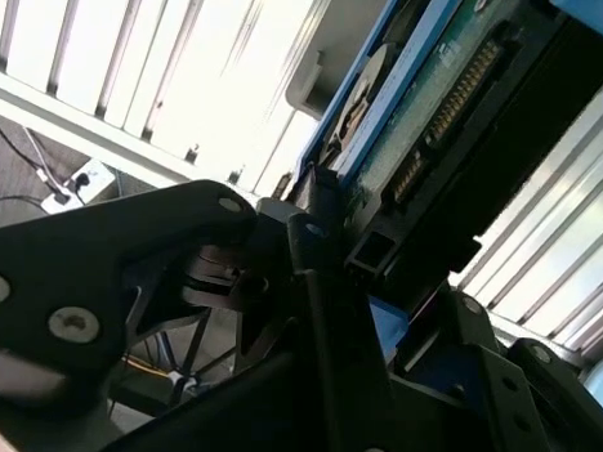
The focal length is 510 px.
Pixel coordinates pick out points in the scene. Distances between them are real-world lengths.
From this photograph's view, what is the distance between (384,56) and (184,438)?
138 mm

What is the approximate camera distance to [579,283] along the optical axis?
476 mm

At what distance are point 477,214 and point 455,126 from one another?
0.061 ft

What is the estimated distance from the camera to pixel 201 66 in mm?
408

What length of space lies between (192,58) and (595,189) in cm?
35.3

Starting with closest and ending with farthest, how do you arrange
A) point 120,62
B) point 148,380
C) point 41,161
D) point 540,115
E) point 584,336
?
point 540,115, point 120,62, point 584,336, point 41,161, point 148,380

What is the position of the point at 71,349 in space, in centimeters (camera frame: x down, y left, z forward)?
(1.6, 2.9, 6.6)

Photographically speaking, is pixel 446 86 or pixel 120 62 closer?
pixel 446 86

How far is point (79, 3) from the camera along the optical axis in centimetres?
39.4

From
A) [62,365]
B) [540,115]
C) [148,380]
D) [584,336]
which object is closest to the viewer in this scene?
[62,365]

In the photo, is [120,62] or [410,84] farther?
[120,62]

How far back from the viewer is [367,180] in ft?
0.416

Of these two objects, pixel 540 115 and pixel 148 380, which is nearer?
pixel 540 115

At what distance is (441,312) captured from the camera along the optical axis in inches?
4.79

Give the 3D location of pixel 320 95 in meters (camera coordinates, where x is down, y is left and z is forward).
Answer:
(-0.099, -0.015, 0.394)

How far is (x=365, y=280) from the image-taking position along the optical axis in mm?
115

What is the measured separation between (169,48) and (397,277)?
1.142 ft

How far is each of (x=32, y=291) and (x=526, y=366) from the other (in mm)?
100

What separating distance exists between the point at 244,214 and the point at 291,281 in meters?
0.019

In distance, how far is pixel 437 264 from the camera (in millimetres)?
111

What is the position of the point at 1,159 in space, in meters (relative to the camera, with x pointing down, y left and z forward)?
(-0.177, 0.797, 1.412)

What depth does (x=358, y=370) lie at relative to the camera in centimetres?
7.8

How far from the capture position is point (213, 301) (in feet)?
0.358
